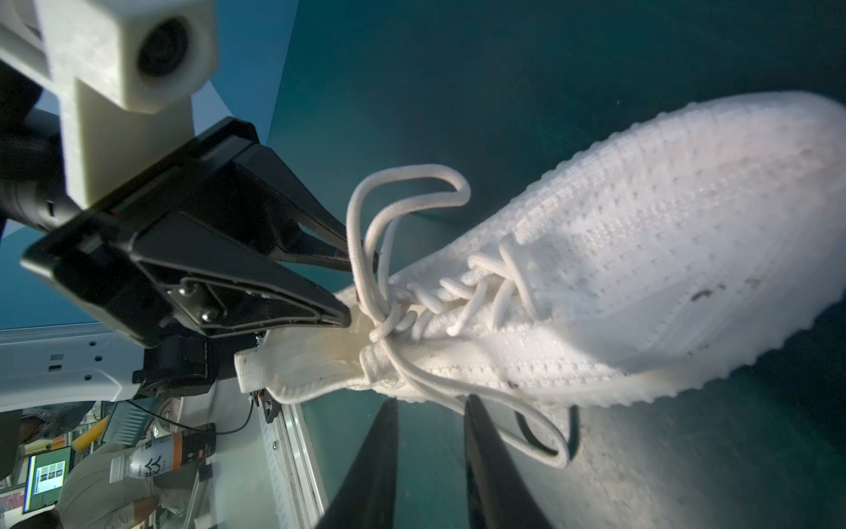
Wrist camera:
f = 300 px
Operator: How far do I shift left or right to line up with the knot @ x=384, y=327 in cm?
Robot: Left 1.7 cm.
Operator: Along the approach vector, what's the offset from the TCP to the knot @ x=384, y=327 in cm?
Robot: 3.8 cm.
